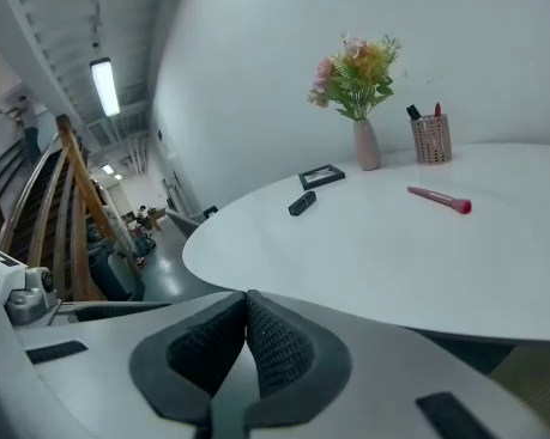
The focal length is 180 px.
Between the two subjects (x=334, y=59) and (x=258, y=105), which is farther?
(x=258, y=105)

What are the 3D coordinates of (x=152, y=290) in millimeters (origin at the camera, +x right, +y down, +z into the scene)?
(-1344, 840, 1725)

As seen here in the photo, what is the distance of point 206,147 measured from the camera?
1.44 m

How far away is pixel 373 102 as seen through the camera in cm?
38.5

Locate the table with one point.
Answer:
(434, 252)

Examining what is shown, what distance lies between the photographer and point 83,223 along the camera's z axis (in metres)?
1.28

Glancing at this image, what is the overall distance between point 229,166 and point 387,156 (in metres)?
1.08

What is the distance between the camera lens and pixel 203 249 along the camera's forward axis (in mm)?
391

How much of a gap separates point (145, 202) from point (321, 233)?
14.907ft

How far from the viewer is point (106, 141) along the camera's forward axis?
260.1 cm

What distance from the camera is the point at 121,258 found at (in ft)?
4.95

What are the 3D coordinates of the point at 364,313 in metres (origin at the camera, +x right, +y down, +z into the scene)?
(0.084, 0.087, 0.155)

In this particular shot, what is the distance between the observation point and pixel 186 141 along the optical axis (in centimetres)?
172.7

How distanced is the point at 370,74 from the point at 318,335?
1.605 ft

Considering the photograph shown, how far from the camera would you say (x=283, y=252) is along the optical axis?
0.29 metres

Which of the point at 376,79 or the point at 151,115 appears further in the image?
the point at 151,115

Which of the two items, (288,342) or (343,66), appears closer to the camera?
(288,342)

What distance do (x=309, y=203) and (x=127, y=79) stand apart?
3.14 meters
